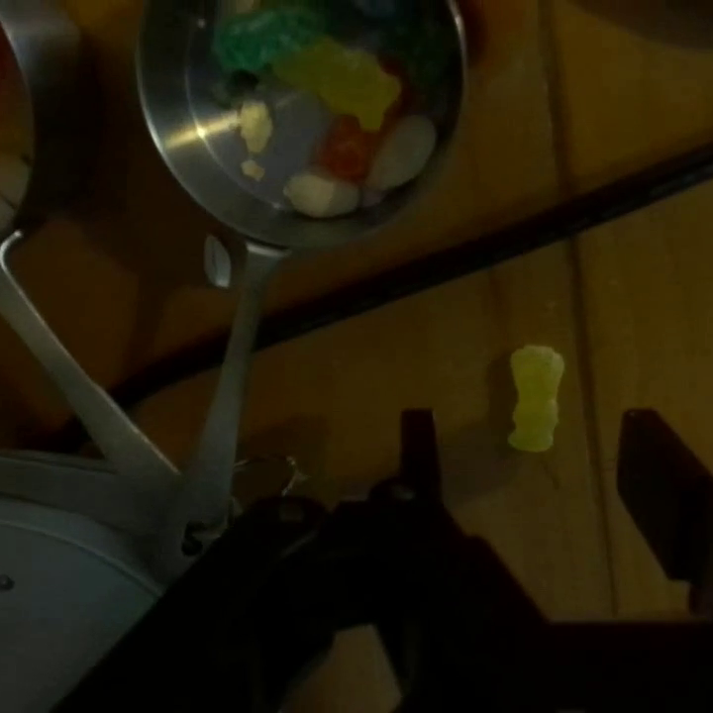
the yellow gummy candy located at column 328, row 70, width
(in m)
0.011 m

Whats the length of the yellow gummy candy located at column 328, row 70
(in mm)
21 mm

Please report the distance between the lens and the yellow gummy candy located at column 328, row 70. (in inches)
5.7 in

